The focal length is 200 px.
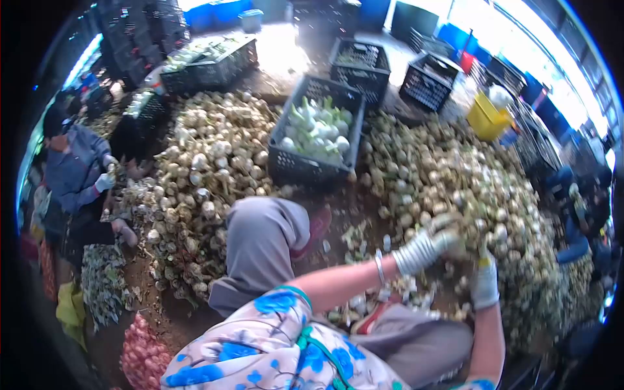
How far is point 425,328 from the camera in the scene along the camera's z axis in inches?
12.48

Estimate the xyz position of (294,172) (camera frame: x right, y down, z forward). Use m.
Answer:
(-0.124, -0.093, 0.771)

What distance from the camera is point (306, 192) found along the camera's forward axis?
2.763 feet

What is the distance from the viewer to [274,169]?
2.519 feet

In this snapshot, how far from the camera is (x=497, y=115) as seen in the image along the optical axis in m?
0.78

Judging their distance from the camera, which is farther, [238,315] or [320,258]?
[320,258]

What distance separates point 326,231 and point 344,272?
0.48 m

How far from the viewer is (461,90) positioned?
140.5cm

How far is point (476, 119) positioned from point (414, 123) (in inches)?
25.68

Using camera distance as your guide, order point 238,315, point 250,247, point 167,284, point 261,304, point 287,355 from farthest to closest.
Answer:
1. point 167,284
2. point 250,247
3. point 261,304
4. point 238,315
5. point 287,355

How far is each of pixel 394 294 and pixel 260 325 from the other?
0.63 m

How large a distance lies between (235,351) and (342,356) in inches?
5.96

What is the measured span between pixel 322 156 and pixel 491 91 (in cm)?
125.0

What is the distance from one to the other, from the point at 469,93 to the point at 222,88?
218.5 centimetres

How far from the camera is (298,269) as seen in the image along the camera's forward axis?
0.73m

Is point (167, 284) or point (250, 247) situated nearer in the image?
point (250, 247)

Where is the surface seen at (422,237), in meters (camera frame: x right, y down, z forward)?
(0.170, 0.072, 0.318)

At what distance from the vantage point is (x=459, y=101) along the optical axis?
1242mm

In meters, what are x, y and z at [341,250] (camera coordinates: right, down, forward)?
(0.063, 0.213, 0.771)

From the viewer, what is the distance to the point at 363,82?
105.9cm

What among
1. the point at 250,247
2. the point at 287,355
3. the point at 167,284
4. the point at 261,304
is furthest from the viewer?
the point at 167,284

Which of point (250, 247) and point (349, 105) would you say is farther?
point (349, 105)

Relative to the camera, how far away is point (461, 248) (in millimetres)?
285
